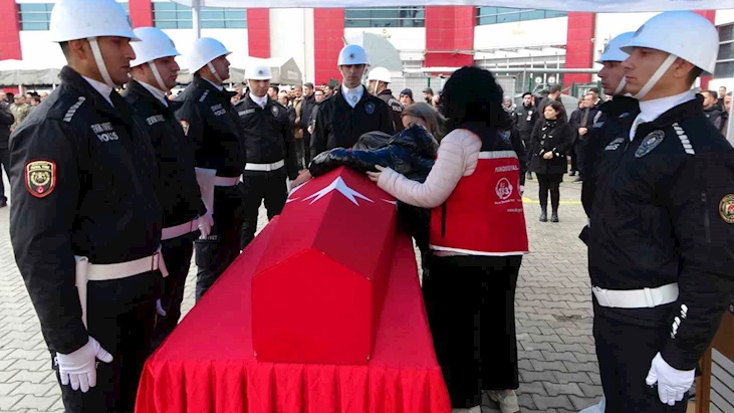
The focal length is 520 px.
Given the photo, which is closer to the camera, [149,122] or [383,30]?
[149,122]

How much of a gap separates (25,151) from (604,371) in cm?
219

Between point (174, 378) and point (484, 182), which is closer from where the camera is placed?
point (174, 378)

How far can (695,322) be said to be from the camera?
1597mm

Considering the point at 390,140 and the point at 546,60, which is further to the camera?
the point at 546,60

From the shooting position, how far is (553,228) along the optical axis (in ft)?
24.3

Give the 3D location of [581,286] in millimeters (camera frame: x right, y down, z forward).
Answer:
(2068, 773, 5095)

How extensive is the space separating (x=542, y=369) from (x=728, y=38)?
54.6 feet

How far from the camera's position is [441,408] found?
1567 millimetres

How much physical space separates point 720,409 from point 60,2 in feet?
10.9

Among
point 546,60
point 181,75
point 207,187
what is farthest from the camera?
point 546,60

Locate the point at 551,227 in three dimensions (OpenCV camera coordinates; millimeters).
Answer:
(2611, 297, 7459)

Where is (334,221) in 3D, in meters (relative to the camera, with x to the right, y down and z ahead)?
(-0.11, 0.05, 1.84)

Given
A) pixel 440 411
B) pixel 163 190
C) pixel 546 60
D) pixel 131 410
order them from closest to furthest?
pixel 440 411, pixel 131 410, pixel 163 190, pixel 546 60

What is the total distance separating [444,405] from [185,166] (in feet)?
6.76

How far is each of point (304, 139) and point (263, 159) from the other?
6296mm

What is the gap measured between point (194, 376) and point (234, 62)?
1785 centimetres

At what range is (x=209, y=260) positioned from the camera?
393 cm

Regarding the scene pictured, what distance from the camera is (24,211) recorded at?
1.64 metres

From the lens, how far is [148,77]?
3092 mm

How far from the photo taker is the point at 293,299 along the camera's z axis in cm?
154

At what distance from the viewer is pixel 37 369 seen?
3.43m

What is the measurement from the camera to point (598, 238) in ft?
6.29
